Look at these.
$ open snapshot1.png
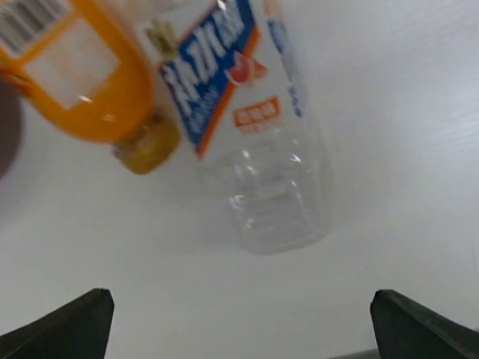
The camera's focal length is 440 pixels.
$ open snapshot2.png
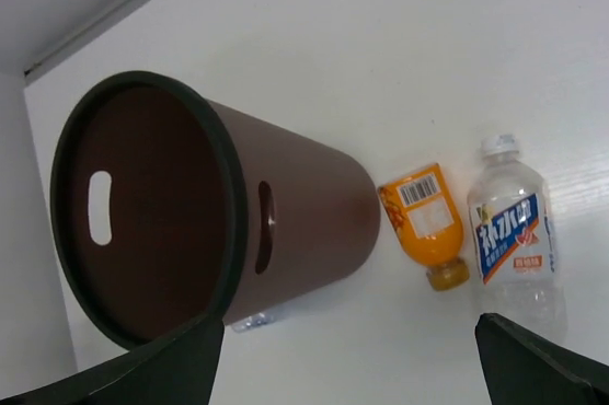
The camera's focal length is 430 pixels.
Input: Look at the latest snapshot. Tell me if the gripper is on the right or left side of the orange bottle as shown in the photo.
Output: Left.
